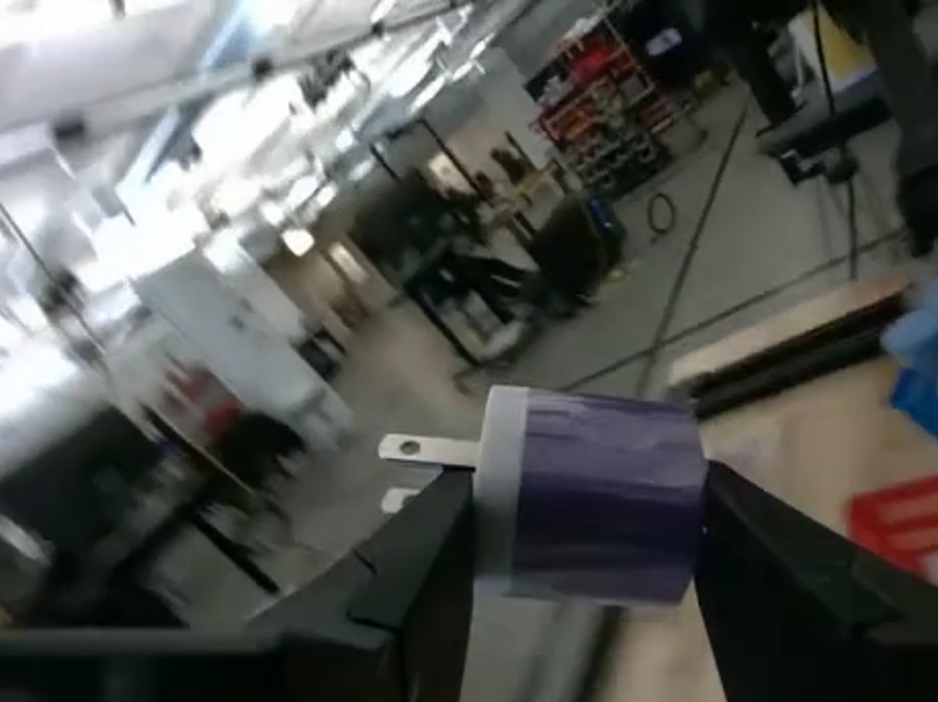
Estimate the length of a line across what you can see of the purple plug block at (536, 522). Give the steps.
True size ≈ 3.0 cm
Edge pixels: (528, 597), (551, 394)
Size in pixels = √((551 - 528)² + (597 - 394)²) = 204 px
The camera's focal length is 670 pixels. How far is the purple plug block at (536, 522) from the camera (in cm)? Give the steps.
Depth = focal length · true size / size in pixels = 670 · 3.0 / 204 = 9.9 cm
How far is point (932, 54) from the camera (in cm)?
80.5
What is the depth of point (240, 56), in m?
4.014
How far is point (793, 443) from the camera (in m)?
0.640
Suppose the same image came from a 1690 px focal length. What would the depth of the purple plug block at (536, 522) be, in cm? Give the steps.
Depth = focal length · true size / size in pixels = 1690 · 3.0 / 204 = 24.9 cm
